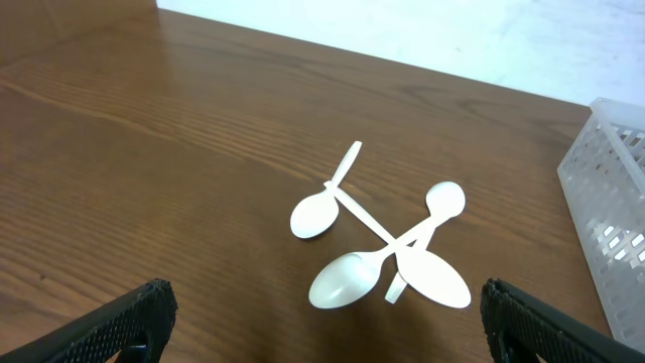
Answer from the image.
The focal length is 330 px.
Question: What's the as-the-crow-flies distance from the point at (109, 57) to the point at (58, 136) (m)? Number only.
Answer: 0.194

Question: What's the as-the-crow-flies distance from the point at (493, 198) to the point at (294, 205) (m)? Number only.
Answer: 0.210

Question: What's the as-the-crow-flies distance from the point at (202, 158) to the point at (23, 47) (m)? Number only.
Answer: 0.354

Question: Out of the point at (109, 57) and the point at (294, 205), which is closer in?
Answer: point at (294, 205)

Question: Which has the lower depth value, the point at (400, 246) or the point at (493, 198)?
Answer: point at (400, 246)

Question: does the point at (58, 136) sit further than 0.15 meters away from the lens
Reply YES or NO.
Answer: YES.

Question: How far is the point at (23, 47) from where the picture was taken (m)? Number only.
Answer: 0.454

